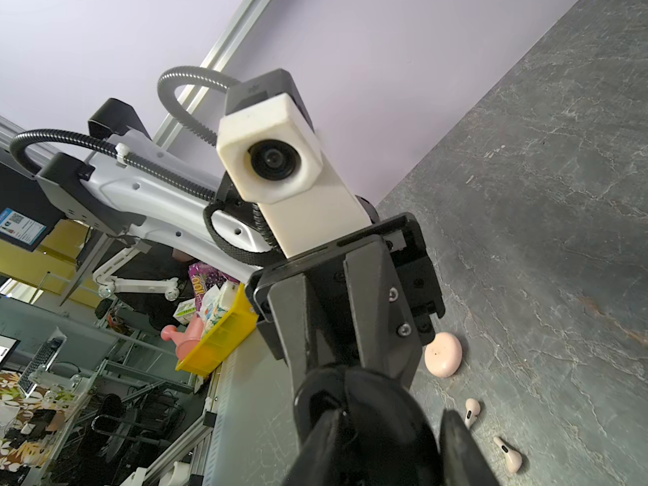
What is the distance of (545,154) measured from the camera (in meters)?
0.403

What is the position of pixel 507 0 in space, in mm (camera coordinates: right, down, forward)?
(332, -411, 552)

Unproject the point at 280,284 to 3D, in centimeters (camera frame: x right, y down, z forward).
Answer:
(-1.9, 1.8, 16.4)

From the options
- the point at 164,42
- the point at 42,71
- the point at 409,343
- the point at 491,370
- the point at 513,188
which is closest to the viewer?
the point at 409,343

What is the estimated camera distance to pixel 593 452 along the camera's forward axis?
0.751 ft

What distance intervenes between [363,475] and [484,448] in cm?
28.5

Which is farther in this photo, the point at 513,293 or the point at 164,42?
the point at 164,42

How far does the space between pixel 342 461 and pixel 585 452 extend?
0.877 ft

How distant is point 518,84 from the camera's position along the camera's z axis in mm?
519

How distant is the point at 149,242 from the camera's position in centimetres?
41.5

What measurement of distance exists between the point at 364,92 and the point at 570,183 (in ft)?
1.355

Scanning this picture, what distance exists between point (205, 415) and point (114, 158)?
2.111 feet

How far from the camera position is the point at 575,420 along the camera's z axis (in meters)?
0.248

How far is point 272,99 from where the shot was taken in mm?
130

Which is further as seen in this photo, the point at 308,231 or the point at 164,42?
the point at 164,42

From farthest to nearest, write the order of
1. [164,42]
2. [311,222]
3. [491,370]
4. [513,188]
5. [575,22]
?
[164,42] → [575,22] → [513,188] → [491,370] → [311,222]

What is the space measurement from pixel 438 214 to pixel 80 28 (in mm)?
639

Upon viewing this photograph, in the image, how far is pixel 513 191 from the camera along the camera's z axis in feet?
1.377

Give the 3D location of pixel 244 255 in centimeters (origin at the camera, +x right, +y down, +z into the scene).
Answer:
(-6.4, 1.0, 30.1)

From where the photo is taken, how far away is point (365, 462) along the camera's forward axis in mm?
91

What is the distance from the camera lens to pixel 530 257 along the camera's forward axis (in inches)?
13.88

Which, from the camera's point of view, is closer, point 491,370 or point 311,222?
point 311,222

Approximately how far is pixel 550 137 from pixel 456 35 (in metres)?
0.293
